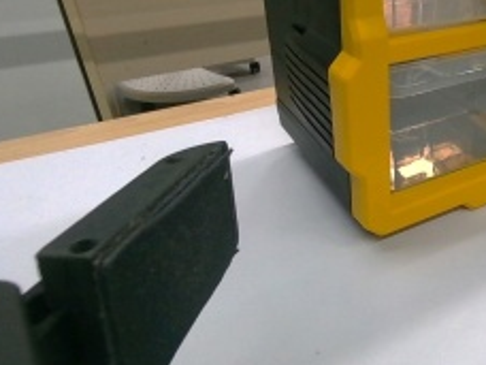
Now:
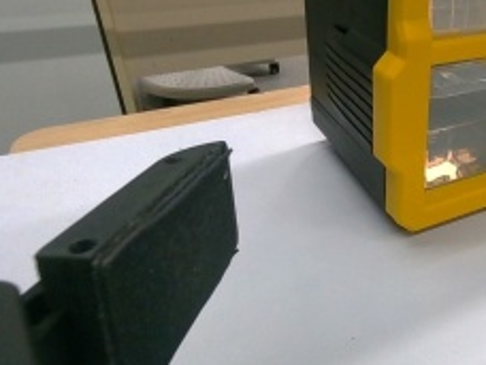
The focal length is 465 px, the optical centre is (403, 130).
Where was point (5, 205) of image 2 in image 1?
out of view
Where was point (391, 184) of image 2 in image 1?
[356, 188]
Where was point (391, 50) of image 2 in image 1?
[346, 50]
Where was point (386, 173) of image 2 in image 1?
[350, 178]
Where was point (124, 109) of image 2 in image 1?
[99, 116]
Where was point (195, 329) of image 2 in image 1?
hidden
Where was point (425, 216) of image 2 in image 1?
[393, 219]
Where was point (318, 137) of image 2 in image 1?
[286, 141]
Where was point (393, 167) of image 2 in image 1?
[355, 171]
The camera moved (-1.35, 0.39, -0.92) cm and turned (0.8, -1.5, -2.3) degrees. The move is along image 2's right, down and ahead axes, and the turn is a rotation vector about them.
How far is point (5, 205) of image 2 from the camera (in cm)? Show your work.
Match in image 1: out of view, so can't triangulate
Depth ≈ 29.9 cm
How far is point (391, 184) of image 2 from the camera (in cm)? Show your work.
Match in image 1: (356, 188)
Lens distortion: small
Corrected for the turn = (356, 188) rotated by (-0.8, 1.5, 2.3) degrees = (366, 193)
Parallax in x = 366 - 391 = -25 px
Pixels from centre = 366 - 403 = -37 px
Depth = (focal length * move right - pixels from centre * move ahead) / parallax = (465 * (-1.35) - (-37) * (-0.92)) / (-25) = (-627.75 - 34.04) / (-25) = -661.79 / (-25) = 26.5 cm
